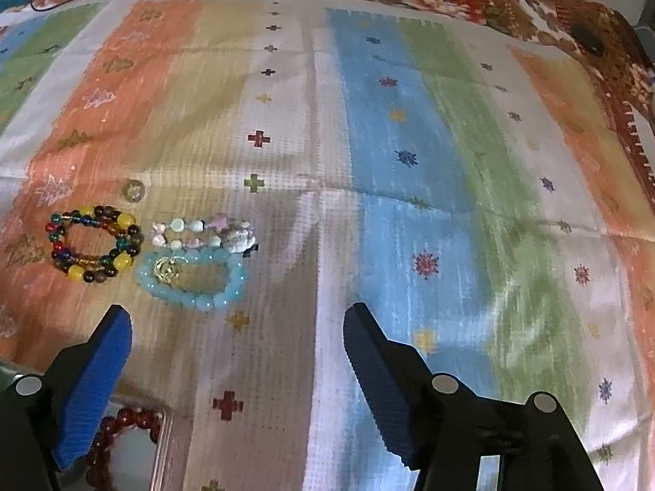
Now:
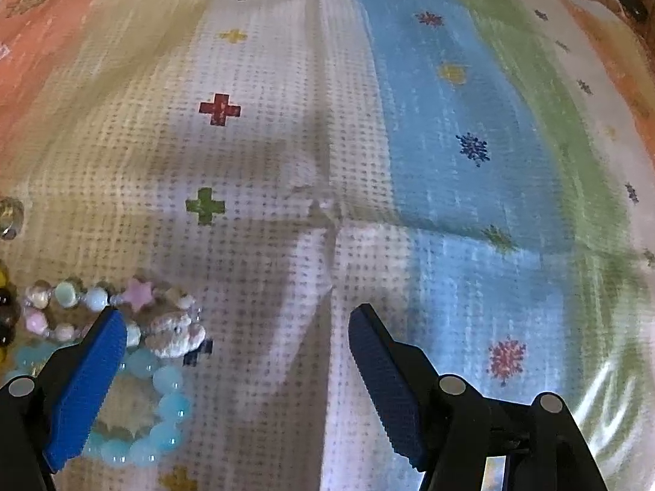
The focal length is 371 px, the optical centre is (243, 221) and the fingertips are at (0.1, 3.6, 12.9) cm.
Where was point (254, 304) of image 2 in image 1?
[279, 226]
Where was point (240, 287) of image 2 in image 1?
[272, 218]
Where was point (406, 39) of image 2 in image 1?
[369, 96]
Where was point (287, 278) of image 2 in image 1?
[296, 213]
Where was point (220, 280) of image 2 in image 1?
[261, 215]
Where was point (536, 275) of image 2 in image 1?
[446, 223]
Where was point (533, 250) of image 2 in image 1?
[444, 210]
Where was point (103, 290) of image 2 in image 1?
[200, 221]
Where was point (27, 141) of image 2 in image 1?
[143, 151]
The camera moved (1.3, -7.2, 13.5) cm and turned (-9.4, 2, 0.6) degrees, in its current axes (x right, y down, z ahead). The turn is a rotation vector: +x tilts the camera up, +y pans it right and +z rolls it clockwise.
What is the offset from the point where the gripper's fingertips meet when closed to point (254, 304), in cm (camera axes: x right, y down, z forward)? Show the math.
Same point in image 1: (279, 226)
Lens distortion: small
Without the rotation = (279, 226) rotated by (9.4, -2, -0.6) degrees = (266, 164)
Shift in y = 164 - 304 = -140 px
Pixels from centre = 164 - 221 = -57 px
Depth = (focal length * move down - pixels from centre * move ahead) / shift = (371 * (-7.2) - (-57) * 13.5) / (-140) = (-2671.2 - (-769.5)) / (-140) = -1901.7 / (-140) = 13.6 cm
Right of the camera = (x - centre x) * depth / focal length = (254 - 243) * 13.6 / 371 = 0.4 cm
Down from the camera = (y - centre y) * depth / focal length = (304 - 221) * 13.6 / 371 = 3.0 cm
Offset = (right, down, depth) - fingertips = (0.4, 3.0, 13.6) - (0.1, 3.6, 12.9) = (0.3, -0.6, 0.7) cm
Is that point where the fingertips would close? maybe
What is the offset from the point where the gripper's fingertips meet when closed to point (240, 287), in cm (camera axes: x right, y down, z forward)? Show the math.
Same point in image 1: (272, 218)
Lens distortion: small
Without the rotation = (272, 218) rotated by (9.4, -2, -0.6) degrees = (259, 156)
Shift in y = 156 - 287 = -131 px
Pixels from centre = 156 - 221 = -65 px
Depth = (focal length * move down - pixels from centre * move ahead) / shift = (371 * (-7.2) - (-65) * 13.5) / (-131) = (-2671.2 - (-877.5)) / (-131) = -1793.7 / (-131) = 13.7 cm
Right of the camera = (x - centre x) * depth / focal length = (240 - 243) * 13.7 / 371 = -0.1 cm
Down from the camera = (y - centre y) * depth / focal length = (287 - 221) * 13.7 / 371 = 2.4 cm
Offset = (right, down, depth) - fingertips = (-0.1, 2.4, 13.7) - (0.1, 3.6, 12.9) = (-0.2, -1.2, 0.8) cm
Is that point where the fingertips would close? maybe
